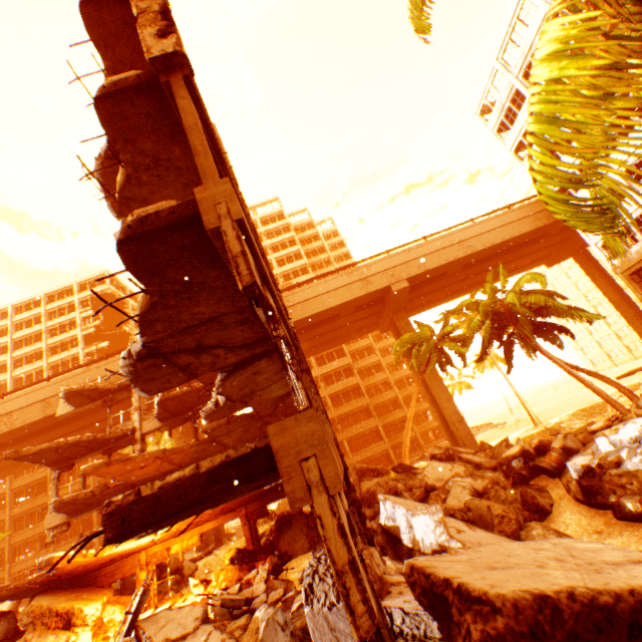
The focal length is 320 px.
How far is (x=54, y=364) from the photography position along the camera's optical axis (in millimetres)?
45562

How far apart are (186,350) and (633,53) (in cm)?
763

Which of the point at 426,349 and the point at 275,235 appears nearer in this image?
the point at 426,349

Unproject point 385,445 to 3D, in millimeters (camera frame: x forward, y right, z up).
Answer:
(40594, 8182, -15794)

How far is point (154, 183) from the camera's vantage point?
20.9 feet

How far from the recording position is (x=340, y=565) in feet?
7.80

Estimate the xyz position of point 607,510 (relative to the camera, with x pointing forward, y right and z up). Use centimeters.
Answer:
(817, 729, -481)

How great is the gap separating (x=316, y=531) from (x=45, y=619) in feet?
35.5

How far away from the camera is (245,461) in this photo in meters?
3.05

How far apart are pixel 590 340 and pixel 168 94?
8939 cm

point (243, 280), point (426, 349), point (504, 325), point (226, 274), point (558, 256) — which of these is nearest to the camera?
point (243, 280)

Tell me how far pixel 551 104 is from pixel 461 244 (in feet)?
101

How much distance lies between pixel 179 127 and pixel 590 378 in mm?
77684

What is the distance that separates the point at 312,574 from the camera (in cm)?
522

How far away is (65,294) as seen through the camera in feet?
164

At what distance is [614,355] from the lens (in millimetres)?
66000

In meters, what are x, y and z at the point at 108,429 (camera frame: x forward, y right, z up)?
(18.95, -12.53, -6.43)

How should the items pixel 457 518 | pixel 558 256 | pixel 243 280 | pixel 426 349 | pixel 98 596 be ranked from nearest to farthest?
1. pixel 243 280
2. pixel 457 518
3. pixel 98 596
4. pixel 426 349
5. pixel 558 256

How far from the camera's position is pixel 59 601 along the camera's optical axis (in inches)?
502

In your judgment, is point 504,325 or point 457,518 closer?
point 457,518

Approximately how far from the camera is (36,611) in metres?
12.4

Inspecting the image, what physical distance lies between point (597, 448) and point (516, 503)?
3.08m

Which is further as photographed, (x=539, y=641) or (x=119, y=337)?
(x=119, y=337)
